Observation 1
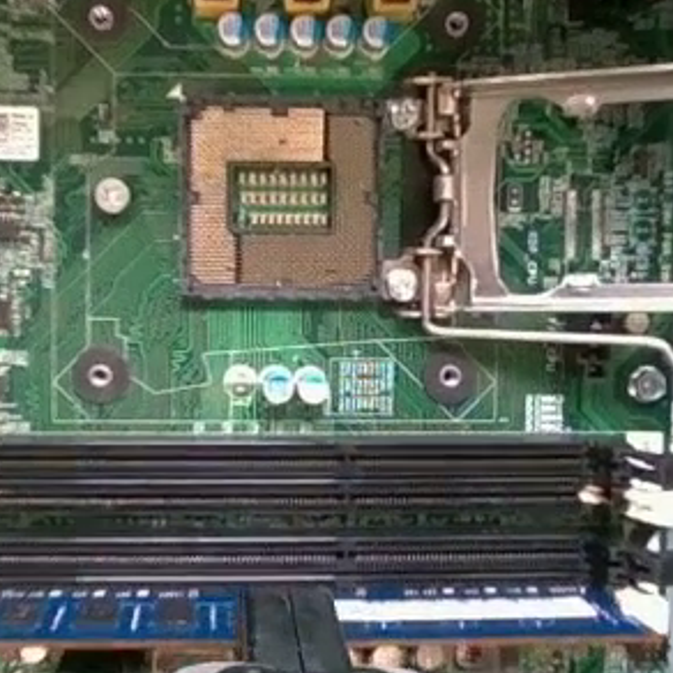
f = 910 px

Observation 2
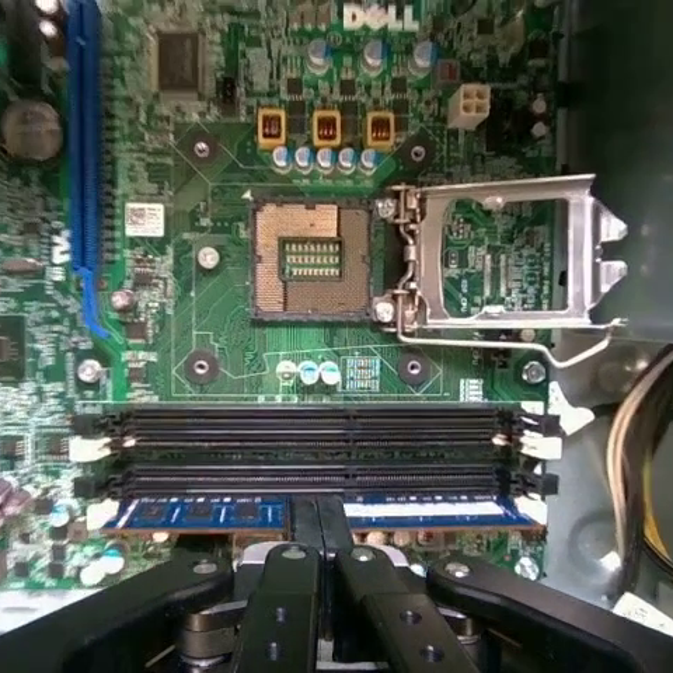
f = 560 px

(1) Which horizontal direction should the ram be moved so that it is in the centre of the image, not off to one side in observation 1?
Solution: Right.
